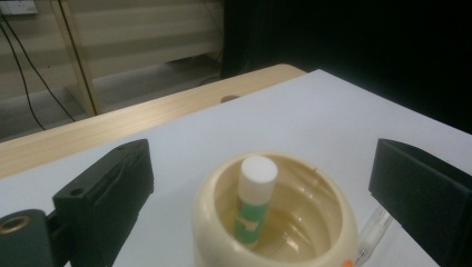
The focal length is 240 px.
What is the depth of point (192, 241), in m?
0.220
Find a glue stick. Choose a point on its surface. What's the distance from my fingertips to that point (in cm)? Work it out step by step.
Where the fingertips would meet: pixel (256, 149), depth ≈ 11.4 cm
Glue stick: pixel (257, 175), depth ≈ 16.2 cm
Forward = object depth - fingertip depth = 16.2 - 11.4 = 4.8 cm
Right of the fingertips ≈ 0.5 cm
Down from the fingertips ≈ 2.0 cm
Total distance = √(forward² + right² + down²) = √(4.8² + 0.5² + 2.0²) = 5.2 cm
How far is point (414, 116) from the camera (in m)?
0.441
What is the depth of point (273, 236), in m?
0.224
